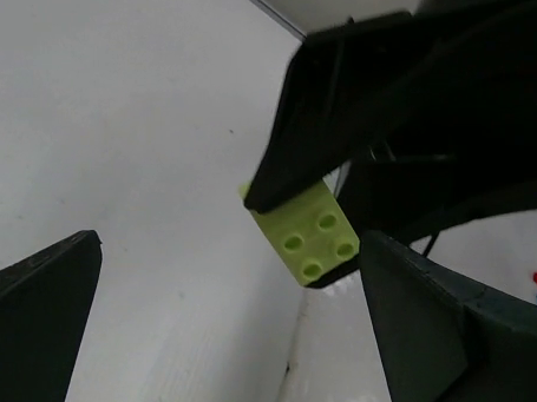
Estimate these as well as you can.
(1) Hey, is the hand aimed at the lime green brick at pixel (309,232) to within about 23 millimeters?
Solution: no
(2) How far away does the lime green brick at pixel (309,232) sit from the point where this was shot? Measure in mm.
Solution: 185 millimeters
